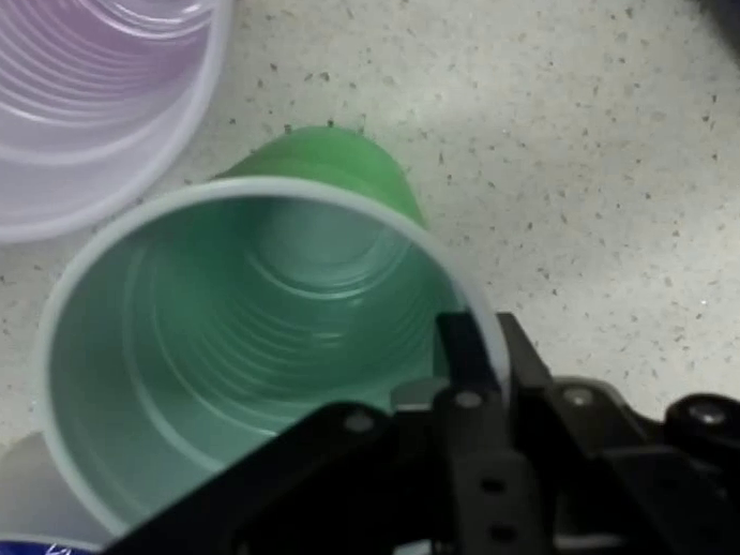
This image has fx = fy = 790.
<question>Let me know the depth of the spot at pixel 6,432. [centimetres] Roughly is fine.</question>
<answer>31cm from the camera.</answer>
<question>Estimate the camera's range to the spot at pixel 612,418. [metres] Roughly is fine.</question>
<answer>It's about 0.12m away.</answer>
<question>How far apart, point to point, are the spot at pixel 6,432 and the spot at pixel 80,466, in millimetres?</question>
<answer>It's about 170mm.</answer>
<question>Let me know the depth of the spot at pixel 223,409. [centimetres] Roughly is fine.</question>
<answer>That's 21cm.</answer>
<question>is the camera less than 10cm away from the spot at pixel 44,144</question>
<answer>No.</answer>
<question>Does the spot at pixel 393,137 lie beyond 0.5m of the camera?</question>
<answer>No.</answer>
